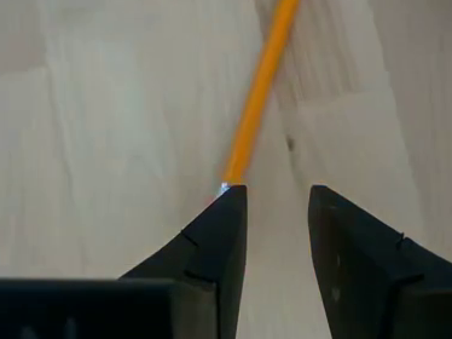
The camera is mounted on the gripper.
In the tool frame, the up-or-down offset from the tool line to the pencil at pixel (270, 50) is 3.4 centimetres up.
The gripper's remaining advance to be level with the pencil at pixel (270, 50) is 7.0 centimetres.
